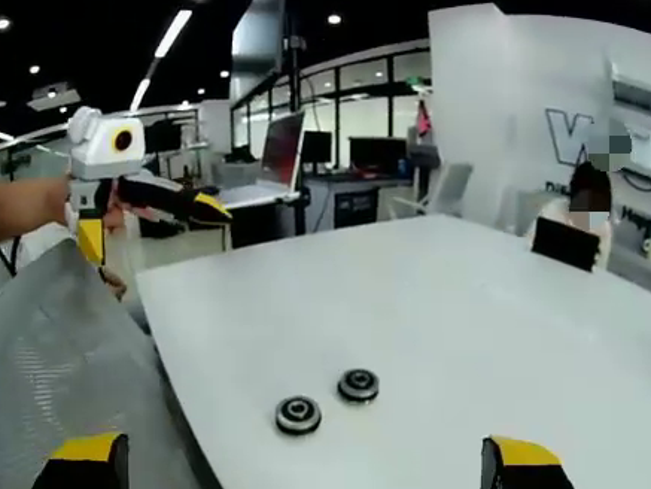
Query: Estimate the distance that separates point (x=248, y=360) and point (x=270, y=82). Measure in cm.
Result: 60.2
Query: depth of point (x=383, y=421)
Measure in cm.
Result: 27.7
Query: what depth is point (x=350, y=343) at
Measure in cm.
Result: 41.3
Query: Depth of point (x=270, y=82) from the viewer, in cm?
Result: 66.2
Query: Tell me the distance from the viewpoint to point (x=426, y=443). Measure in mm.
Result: 247
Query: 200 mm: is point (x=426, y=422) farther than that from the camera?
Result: yes
